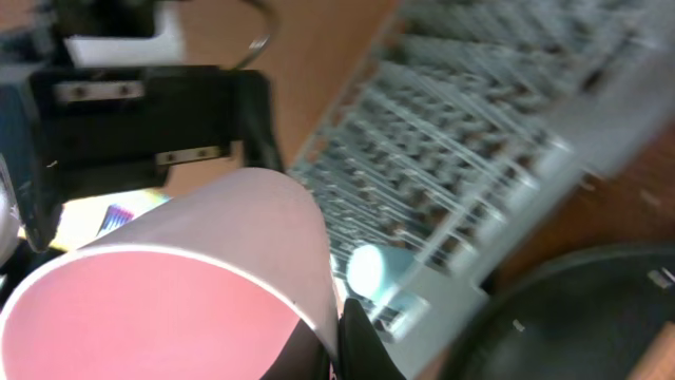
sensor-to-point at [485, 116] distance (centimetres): 45.4
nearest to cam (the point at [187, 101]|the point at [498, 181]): point at [187, 101]
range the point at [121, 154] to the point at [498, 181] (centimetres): 28.7
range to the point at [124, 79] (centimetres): 18.5
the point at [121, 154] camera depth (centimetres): 19.8
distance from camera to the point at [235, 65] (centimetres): 82.2
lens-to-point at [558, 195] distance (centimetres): 31.1
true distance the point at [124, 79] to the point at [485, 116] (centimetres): 41.7
